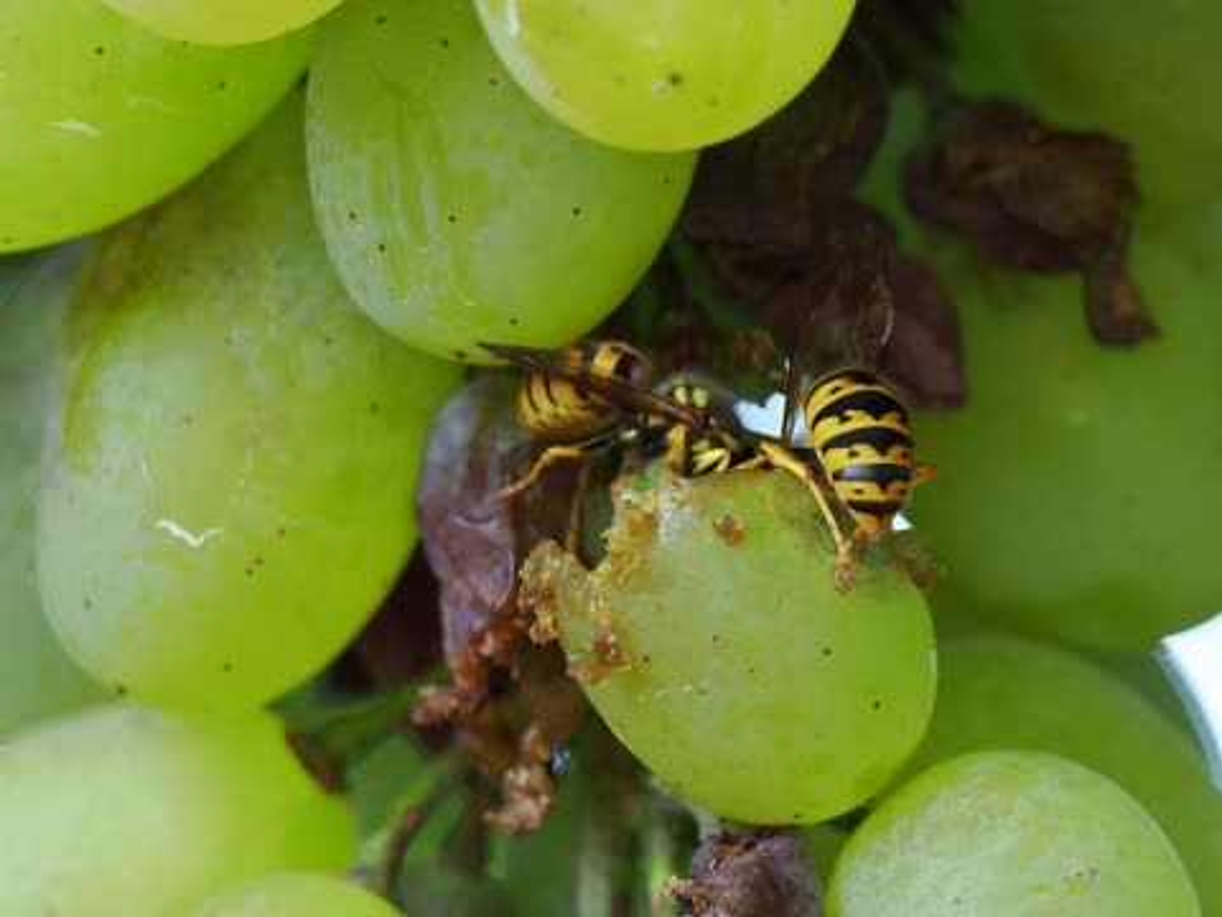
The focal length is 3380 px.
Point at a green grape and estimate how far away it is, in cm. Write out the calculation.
Pixel: (227, 447)
Edges: (197, 706), (294, 95)
Size in the image = √((294 - 197)² + (706 - 95)²) = 619 px
Physical size ≈ 2.6 cm
Depth = focal length · physical size / size in the image = 3380 · 2.6 / 619 = 14.2 cm
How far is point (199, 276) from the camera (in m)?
0.143
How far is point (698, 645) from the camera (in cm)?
12.9
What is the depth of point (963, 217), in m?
0.154
